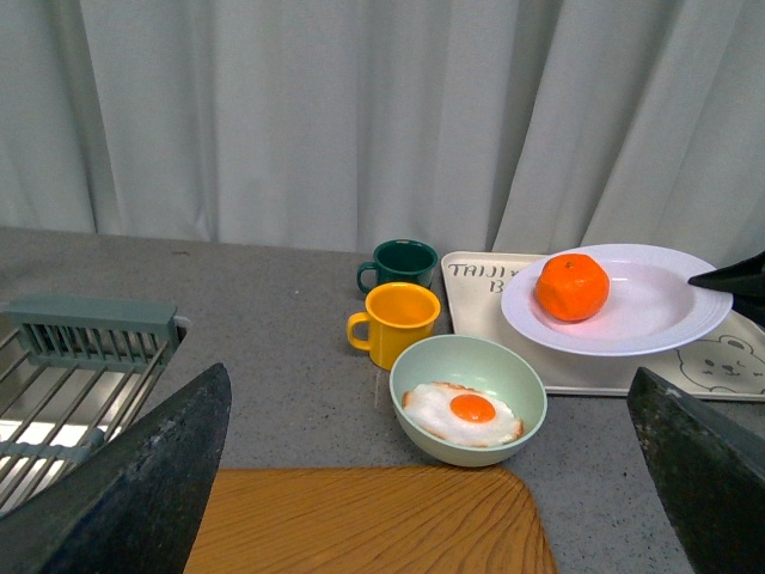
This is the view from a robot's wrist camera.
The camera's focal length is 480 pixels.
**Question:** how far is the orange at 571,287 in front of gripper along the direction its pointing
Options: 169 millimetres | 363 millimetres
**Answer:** 363 millimetres

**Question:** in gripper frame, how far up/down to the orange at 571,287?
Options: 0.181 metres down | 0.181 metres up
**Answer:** 0.181 metres down

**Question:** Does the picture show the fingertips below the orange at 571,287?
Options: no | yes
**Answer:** yes

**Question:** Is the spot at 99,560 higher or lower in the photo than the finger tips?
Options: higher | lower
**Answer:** lower

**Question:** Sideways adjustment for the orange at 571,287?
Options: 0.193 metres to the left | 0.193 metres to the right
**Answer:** 0.193 metres to the right

